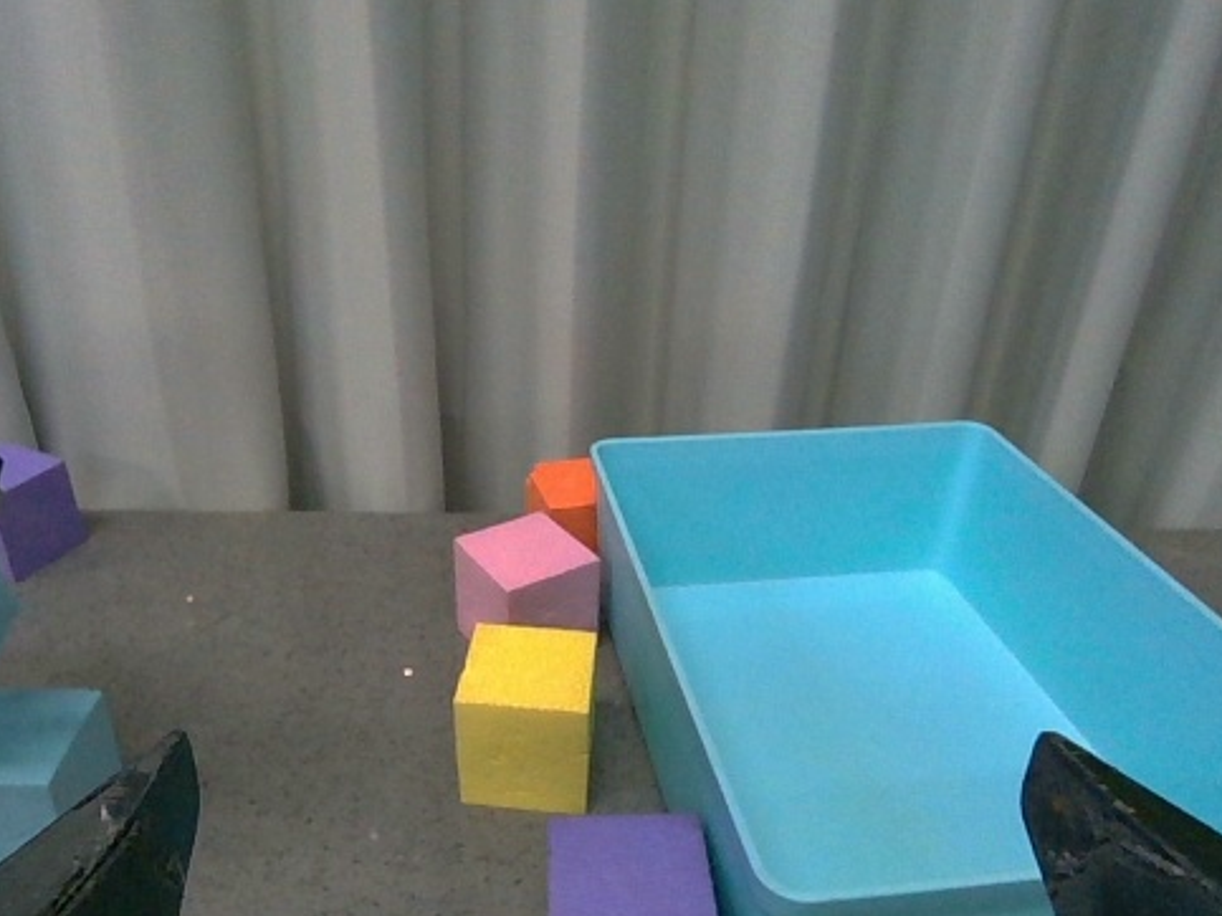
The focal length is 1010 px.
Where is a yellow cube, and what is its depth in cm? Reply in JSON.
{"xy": [524, 697], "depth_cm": 43.7}
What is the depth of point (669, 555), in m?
0.616
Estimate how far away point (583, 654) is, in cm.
46.1
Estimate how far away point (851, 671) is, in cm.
54.7
